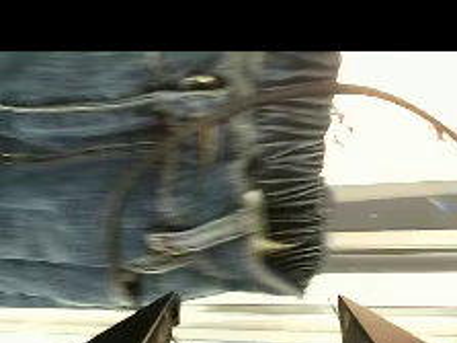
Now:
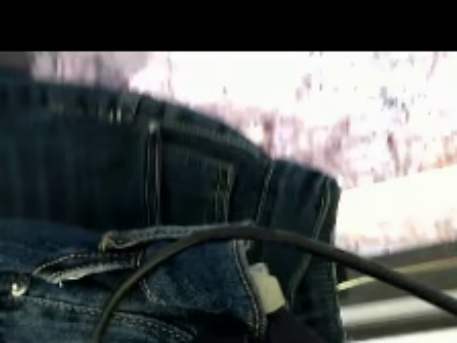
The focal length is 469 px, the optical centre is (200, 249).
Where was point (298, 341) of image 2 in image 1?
on the gripper
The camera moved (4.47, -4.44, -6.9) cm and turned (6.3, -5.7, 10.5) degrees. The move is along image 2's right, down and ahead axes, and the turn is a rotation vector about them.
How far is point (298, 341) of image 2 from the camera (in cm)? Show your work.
Same point in image 1: it moves with the camera, so can't triangulate
Depth by eye ≈ 12.3 cm
